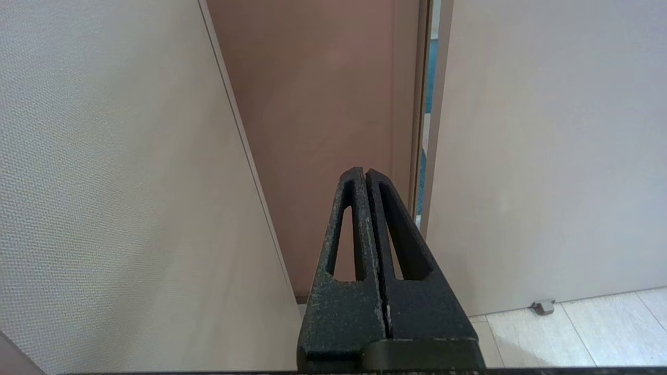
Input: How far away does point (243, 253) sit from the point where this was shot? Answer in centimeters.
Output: 52.0 centimeters.
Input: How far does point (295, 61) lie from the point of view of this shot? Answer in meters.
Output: 0.548 meters.
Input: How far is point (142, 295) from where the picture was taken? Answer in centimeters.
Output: 27.0 centimeters.
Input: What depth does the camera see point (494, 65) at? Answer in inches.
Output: 17.9 inches.
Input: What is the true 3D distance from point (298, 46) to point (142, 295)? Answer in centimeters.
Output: 42.1 centimeters.
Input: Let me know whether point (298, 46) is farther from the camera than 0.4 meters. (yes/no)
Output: Yes.
